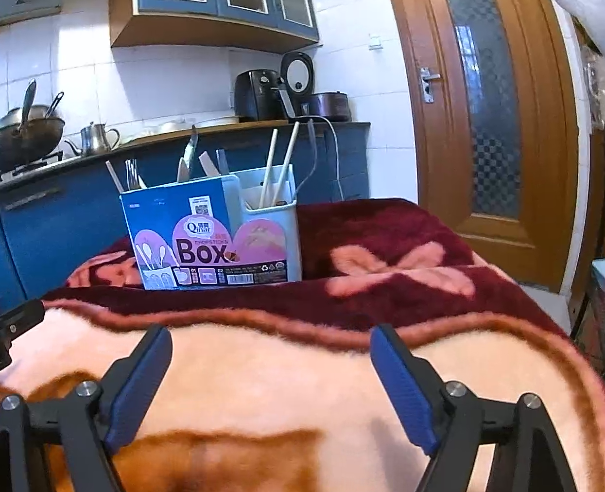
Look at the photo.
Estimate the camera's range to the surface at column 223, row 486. The camera sees the surface at column 223, row 486 at a depth of 0.100 meters.
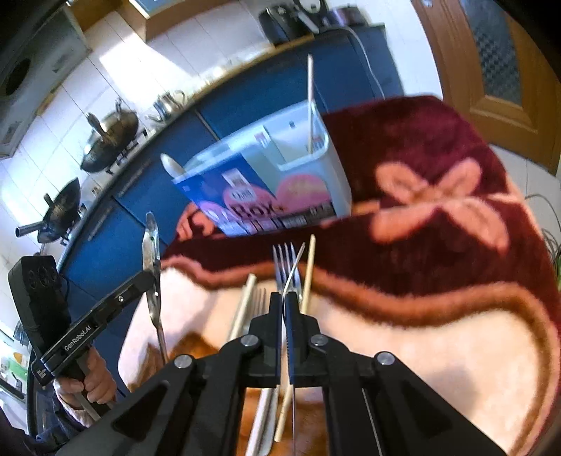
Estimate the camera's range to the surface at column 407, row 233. The camera sees the surface at column 407, row 233 at a depth of 0.167 meters.
